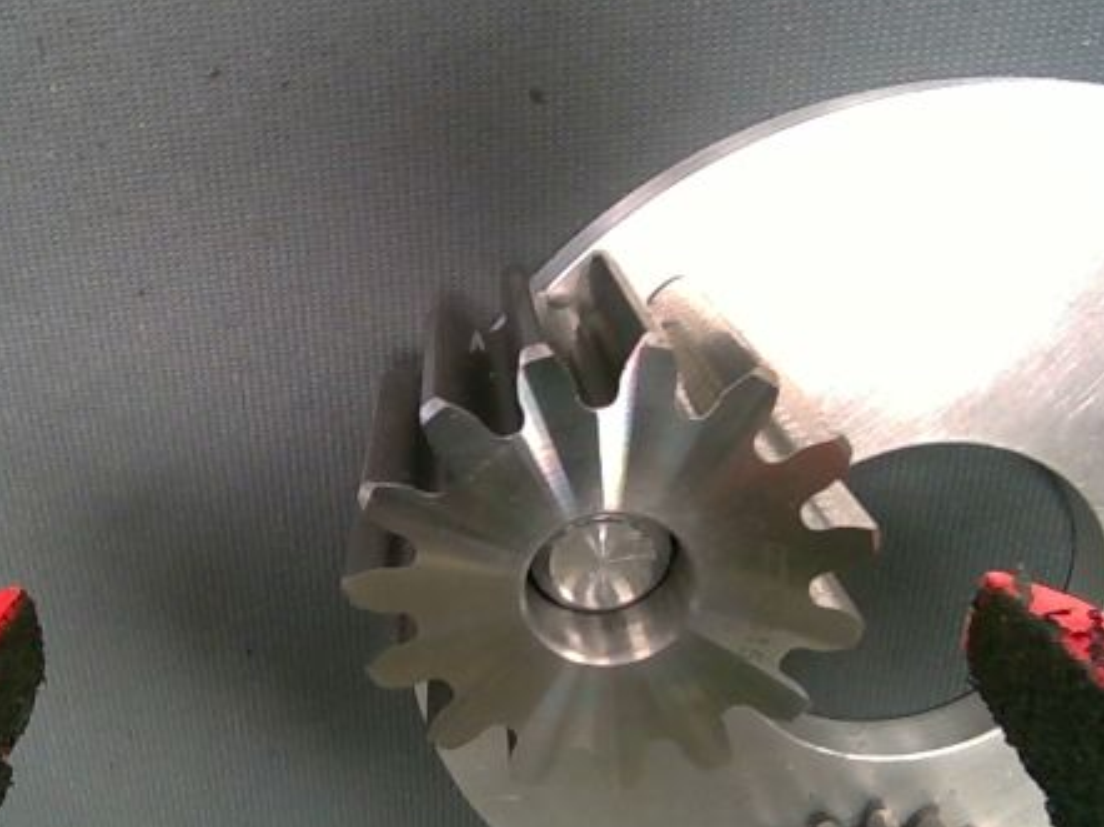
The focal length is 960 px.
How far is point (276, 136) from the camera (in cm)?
11.3
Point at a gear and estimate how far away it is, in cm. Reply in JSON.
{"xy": [618, 575], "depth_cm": 9.8}
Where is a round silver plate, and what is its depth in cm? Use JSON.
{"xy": [950, 258], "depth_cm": 10.9}
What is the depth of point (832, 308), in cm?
11.1
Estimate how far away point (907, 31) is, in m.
0.108
